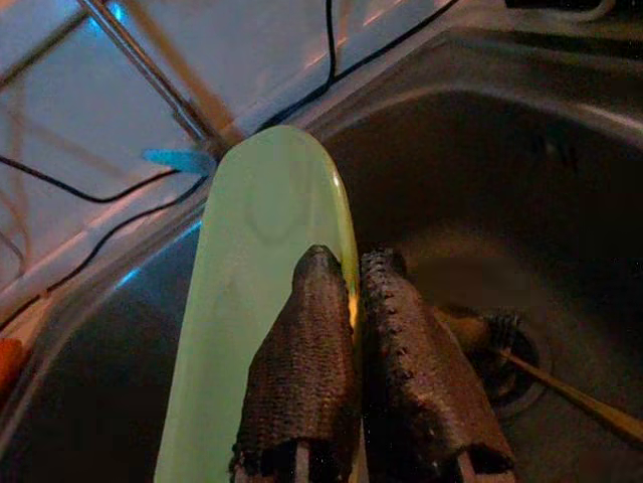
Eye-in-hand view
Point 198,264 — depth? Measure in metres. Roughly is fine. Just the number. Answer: 0.22
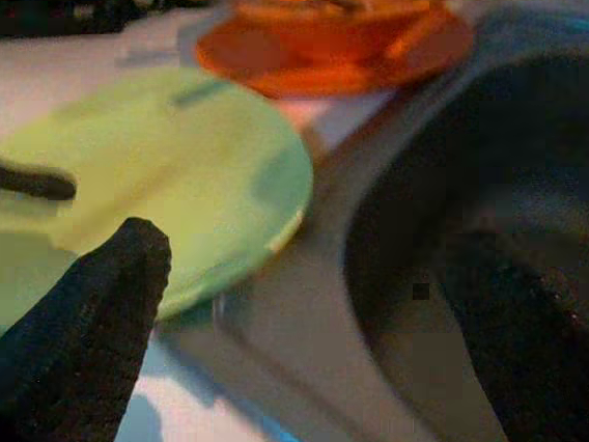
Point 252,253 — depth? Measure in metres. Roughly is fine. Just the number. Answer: 0.20
